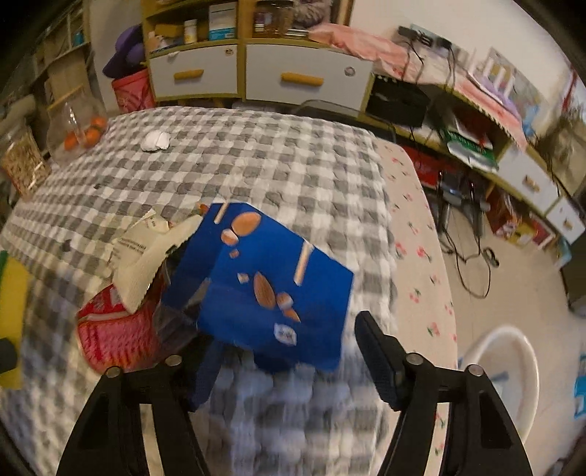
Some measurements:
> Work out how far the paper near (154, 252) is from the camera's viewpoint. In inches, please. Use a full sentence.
The camera is separated from the paper near (154, 252) by 4.2 inches.
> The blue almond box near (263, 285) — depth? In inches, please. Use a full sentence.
The blue almond box near (263, 285) sits 4.4 inches from the camera.
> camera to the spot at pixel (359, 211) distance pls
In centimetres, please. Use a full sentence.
The distance between the lens and the spot at pixel (359, 211) is 19.9 centimetres.
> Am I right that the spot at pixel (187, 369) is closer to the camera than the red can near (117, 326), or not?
yep
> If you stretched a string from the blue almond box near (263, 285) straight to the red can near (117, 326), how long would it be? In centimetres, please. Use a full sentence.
From the blue almond box near (263, 285) to the red can near (117, 326) it is 9.1 centimetres.
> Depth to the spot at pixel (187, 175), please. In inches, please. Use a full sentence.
The spot at pixel (187, 175) sits 8.1 inches from the camera.
